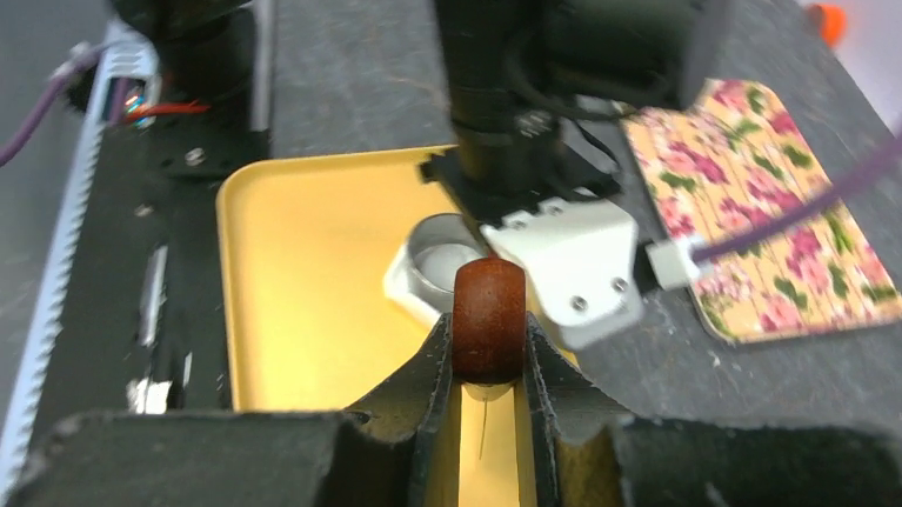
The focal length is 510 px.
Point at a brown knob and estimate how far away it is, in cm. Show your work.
Pixel: (488, 301)
Edges: (489, 258), (489, 384)
Size in the image = 384 - 258 = 126 px
True size: about 2.6 cm
Distance from the camera = focal length * true size / size in the image = 510 * 2.6 / 126 = 10.5 cm
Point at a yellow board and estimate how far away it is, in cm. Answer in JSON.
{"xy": [319, 215], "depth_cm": 38.6}
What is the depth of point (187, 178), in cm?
37.6
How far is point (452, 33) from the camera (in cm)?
21.1
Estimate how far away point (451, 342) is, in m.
0.112
